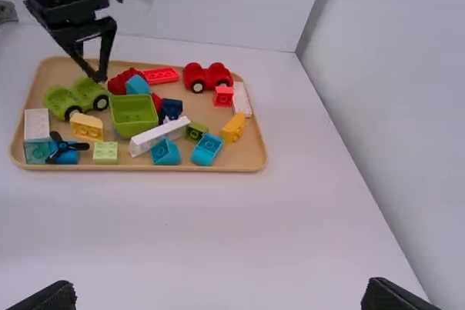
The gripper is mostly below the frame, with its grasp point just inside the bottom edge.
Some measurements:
How far forward is the yellow block @ column 85, row 126, measured from the fingertips along where the gripper points? In centimetres, please. Digits only.
36.1
What's the fingertip-to-target distance if the target is the wooden tray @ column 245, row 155? In centimetres, please. Digits only.
41.9
In this wrist-cam shot, is the yellow block @ column 85, row 126 on the left or the right side of the fingers?
left
Determine if the end effector, advanced 32 cm along its pointing direction, would still be short of the green block @ column 195, row 130.
yes
Should the hand be moved left or right to match up with the green block @ column 195, row 130?
left
